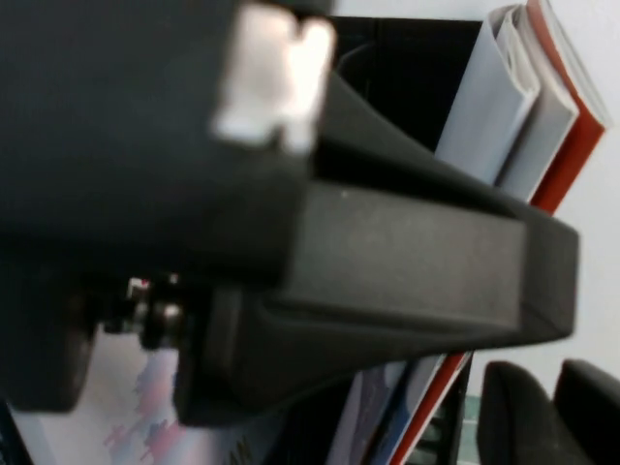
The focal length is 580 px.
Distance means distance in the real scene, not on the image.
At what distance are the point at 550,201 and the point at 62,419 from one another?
0.570 feet

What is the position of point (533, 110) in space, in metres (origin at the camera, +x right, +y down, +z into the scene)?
(0.055, -0.031, 0.142)

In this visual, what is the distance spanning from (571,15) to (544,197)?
21.2cm

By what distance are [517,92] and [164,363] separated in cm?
17.9

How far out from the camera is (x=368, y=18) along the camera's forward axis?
33.7 cm

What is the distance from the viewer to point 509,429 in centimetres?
8.7

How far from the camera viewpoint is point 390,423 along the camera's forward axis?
7.75 inches

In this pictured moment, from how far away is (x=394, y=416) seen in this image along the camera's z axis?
0.634ft

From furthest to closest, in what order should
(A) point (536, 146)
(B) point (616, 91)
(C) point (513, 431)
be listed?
(B) point (616, 91), (A) point (536, 146), (C) point (513, 431)

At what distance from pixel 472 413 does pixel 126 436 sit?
0.273 metres

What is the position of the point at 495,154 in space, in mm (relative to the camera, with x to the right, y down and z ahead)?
(50, -22, 152)

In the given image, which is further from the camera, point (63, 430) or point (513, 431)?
point (63, 430)

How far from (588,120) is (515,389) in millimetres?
63

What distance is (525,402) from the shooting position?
94 mm

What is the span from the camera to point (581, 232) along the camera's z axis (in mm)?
357

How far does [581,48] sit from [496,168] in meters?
0.198

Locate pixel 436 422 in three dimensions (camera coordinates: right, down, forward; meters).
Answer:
(0.089, 0.122, 0.390)

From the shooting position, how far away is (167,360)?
0.252 metres

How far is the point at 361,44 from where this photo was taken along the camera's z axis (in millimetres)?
339

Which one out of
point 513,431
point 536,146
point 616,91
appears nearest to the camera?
point 513,431

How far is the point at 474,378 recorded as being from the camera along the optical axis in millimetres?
426

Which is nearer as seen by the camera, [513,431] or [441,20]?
[513,431]
